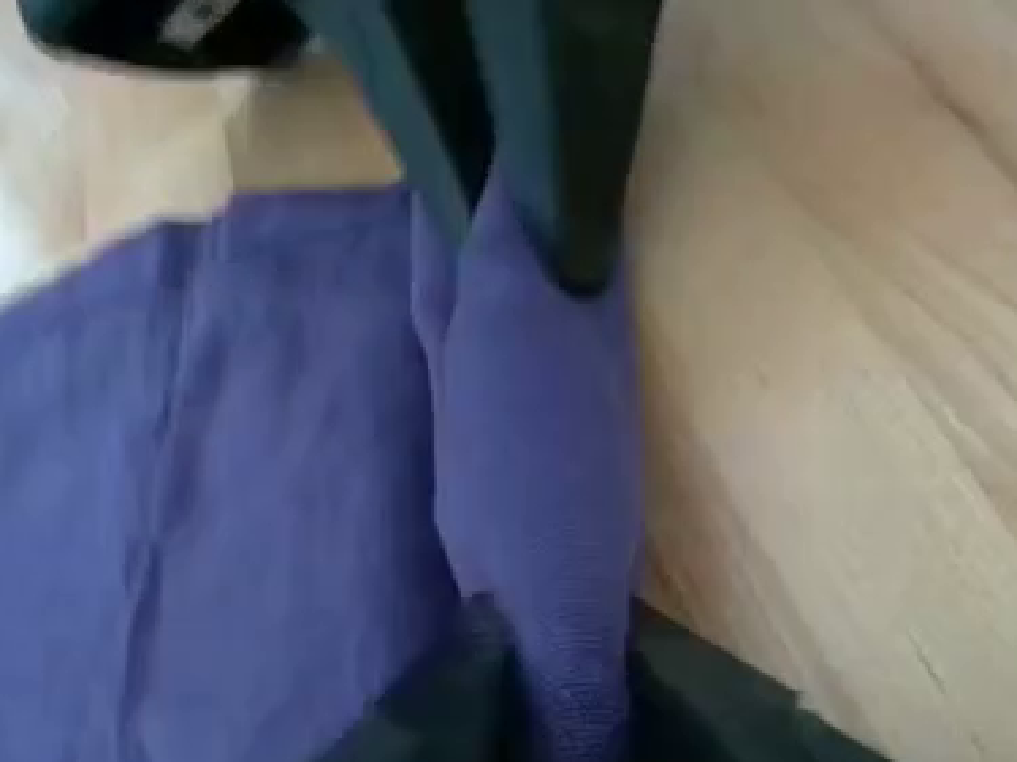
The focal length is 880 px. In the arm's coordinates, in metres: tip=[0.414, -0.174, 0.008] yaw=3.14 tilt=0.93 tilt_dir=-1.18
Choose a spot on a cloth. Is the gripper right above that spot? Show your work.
Cloth: pixel (42, 581)
Spot straight below the gripper: (560, 649)
Offset right in the picture: about -0.120 m
Offset up in the picture: about 0.036 m
Picture right, in the arm's axes = (cos(yaw), sin(yaw)) = (cos(3.14), sin(3.14)) = (-1.000, 0.002)
Picture up, in the arm's axes = (-sin(yaw), cos(yaw)) = (-0.002, -1.000)
Move = offset right * picture right + offset up * picture up = -0.120 * (-1.000, 0.002) + 0.036 * (-0.002, -1.000) = (0.120, -0.036) m
New position = tip + move = (0.414, -0.174) + (0.120, -0.036) = (0.534, -0.210) m
Distance to move = sqrt(0.120^2 + (-0.036)^2) = 0.125 m
Lined up (within 0.02 m)? 0.125 >= 0.02, so no
